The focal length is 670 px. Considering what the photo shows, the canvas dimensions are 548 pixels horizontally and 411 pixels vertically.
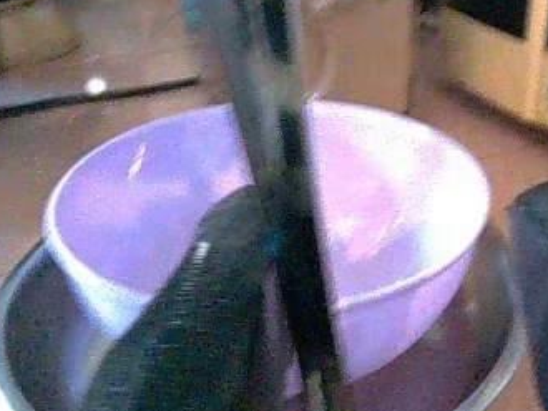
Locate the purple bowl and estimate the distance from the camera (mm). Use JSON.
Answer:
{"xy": [379, 194], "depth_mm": 272}

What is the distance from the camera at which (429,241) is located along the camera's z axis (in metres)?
0.24

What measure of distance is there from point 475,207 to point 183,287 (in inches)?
5.98

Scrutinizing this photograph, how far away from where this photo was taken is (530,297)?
0.09m

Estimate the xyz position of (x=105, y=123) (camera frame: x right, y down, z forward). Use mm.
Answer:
(-108, -54, 443)

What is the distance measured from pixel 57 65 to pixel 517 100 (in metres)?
0.37

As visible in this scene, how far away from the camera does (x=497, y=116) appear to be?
408mm

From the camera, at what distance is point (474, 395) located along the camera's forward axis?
0.602 feet

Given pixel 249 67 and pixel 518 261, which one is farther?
pixel 518 261

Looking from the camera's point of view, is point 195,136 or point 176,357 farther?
point 195,136

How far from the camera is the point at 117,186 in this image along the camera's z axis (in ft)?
0.83

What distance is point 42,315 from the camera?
0.24 meters

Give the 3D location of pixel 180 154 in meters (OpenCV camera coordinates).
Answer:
(-0.038, -0.021, 0.277)

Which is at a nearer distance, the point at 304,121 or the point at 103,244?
the point at 304,121

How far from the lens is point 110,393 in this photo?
65mm

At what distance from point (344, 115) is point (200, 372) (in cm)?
23.1

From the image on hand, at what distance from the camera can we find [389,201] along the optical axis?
268mm

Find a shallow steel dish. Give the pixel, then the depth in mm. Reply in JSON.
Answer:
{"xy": [20, 345], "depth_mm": 222}

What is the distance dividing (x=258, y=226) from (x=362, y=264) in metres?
0.17
